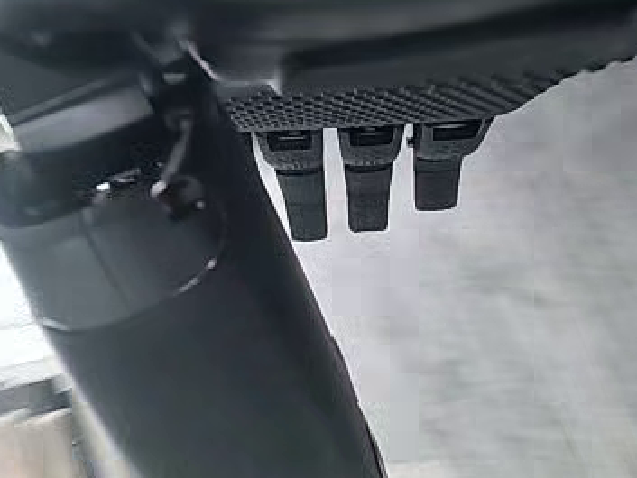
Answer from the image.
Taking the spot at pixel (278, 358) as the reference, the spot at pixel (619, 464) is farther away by 25.8 inches.
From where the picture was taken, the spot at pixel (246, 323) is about 2.5 inches away.
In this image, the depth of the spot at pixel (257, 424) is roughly 2.7 inches.
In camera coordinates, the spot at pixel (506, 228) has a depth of 32.7 inches.
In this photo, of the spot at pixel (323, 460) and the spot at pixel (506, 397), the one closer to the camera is the spot at pixel (323, 460).
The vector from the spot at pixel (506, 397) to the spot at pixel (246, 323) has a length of 34.8 inches.
